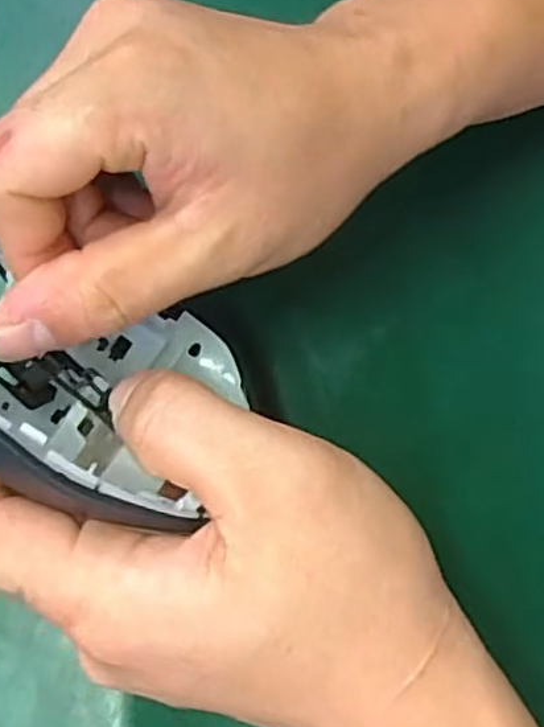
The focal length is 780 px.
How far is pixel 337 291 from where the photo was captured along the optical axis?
297 mm

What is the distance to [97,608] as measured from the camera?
0.199m

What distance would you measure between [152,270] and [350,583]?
0.300 feet

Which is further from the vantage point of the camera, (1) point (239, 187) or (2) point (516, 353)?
(2) point (516, 353)

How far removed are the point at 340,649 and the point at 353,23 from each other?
178 mm

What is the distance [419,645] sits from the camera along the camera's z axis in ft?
0.681

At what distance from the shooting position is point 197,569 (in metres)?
0.199

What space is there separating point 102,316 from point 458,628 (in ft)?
0.400

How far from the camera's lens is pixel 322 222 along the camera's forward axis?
0.227 meters

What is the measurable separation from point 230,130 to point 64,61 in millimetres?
51

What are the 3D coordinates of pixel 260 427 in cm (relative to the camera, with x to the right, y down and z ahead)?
(-0.3, 1.4, 20.4)

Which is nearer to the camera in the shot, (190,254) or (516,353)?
(190,254)

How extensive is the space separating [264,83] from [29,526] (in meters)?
0.128

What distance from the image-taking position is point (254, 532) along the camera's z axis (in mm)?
198

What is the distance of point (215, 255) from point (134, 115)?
1.76 inches

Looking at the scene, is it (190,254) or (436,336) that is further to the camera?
(436,336)

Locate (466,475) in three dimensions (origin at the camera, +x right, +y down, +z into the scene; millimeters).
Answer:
(69, 37, 292)

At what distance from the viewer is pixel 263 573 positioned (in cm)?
19.7

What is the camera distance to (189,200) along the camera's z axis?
20.4 cm

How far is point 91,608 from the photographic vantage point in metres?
0.199

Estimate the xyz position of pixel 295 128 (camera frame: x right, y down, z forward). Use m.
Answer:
(0.006, -0.063, 0.200)
